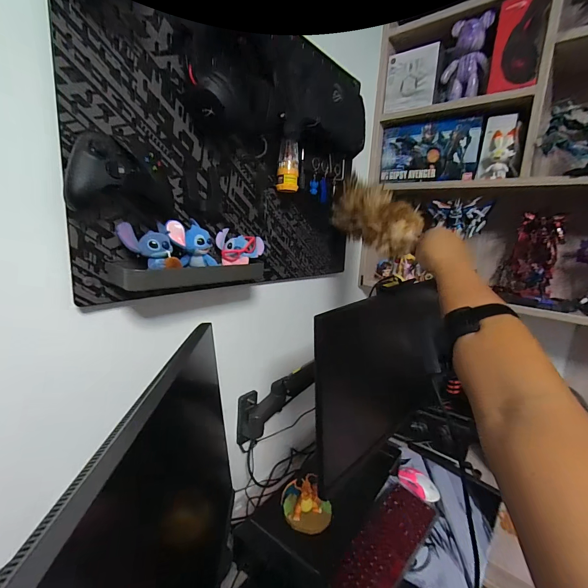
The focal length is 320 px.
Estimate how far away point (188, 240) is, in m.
0.515
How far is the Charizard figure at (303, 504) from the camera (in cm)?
73.2
